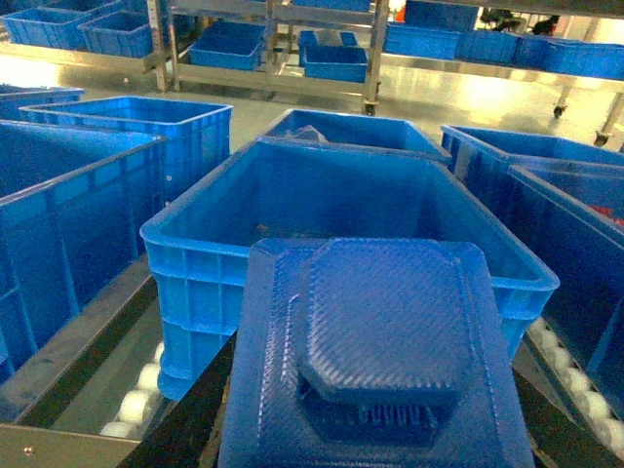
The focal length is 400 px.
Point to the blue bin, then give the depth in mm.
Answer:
(196, 229), 393 mm

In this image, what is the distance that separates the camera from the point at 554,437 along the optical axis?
0.065 meters

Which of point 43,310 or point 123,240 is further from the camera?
point 123,240

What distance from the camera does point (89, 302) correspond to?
18.09 inches

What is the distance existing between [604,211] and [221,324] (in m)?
0.668

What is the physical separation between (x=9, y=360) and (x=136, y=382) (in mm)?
109

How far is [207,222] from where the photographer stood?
0.426 m

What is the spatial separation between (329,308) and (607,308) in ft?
1.561

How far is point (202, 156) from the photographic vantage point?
900mm

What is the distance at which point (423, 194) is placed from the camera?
669 mm

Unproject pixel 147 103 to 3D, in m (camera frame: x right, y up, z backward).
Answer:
(-0.489, 0.394, -1.103)

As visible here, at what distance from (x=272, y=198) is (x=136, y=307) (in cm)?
30.7

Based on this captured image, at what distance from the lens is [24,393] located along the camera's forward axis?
12.84 inches

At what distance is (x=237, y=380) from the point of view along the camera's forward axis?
0.202 feet

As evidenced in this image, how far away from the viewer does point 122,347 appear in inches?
16.96

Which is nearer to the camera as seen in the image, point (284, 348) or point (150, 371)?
point (284, 348)

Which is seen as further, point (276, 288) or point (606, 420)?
point (606, 420)

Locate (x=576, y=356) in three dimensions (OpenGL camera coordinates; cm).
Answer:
(31.1, -13.9, -47.3)
